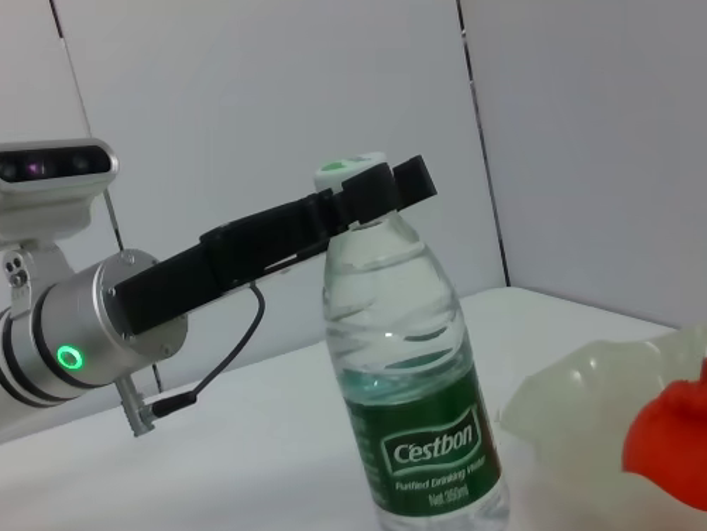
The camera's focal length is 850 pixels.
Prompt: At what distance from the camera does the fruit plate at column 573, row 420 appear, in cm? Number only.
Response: 52.7

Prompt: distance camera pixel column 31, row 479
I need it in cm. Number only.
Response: 69.1

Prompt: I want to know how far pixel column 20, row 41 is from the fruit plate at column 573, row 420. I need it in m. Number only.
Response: 0.567

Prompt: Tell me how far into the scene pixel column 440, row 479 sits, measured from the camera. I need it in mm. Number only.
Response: 360

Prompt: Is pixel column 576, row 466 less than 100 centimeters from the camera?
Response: yes

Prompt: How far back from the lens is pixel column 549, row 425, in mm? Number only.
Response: 505

